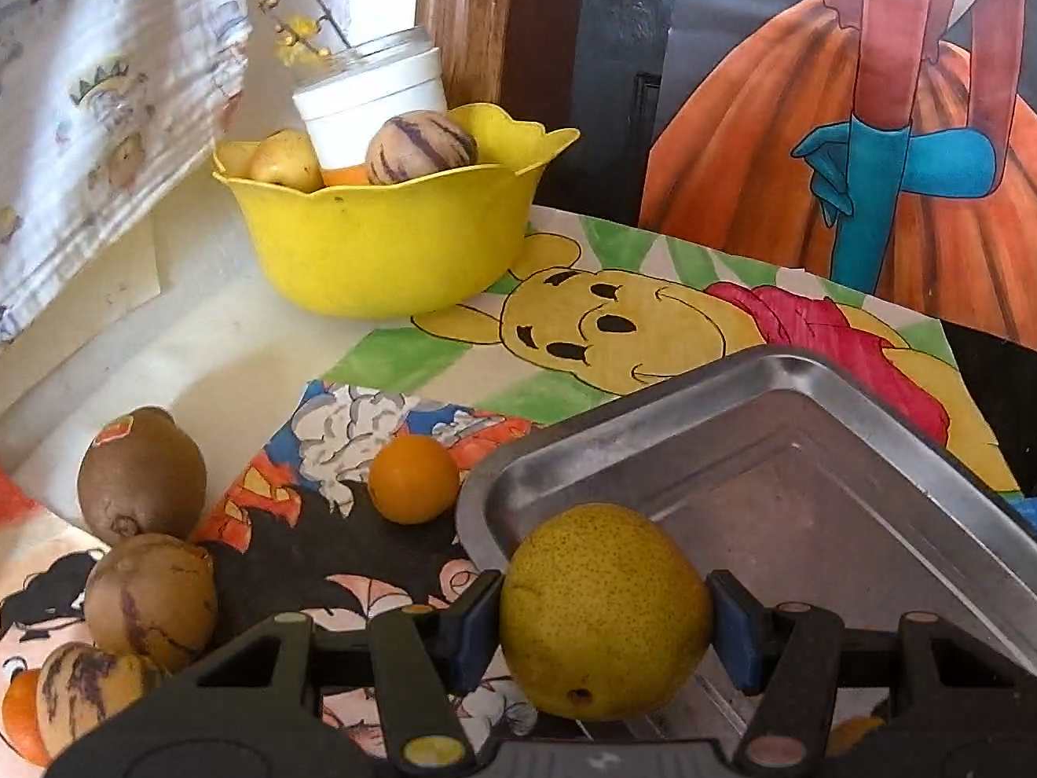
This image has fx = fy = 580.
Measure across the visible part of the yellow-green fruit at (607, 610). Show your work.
Real span ≈ 4.7 cm
Edge pixels: (515, 677), (683, 556)
Span in the image = sqrt((683 - 515)^2 + (677 - 556)^2) = 207 px
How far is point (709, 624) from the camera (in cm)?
12.6
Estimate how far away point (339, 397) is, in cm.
26.1
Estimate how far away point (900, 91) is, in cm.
50.1
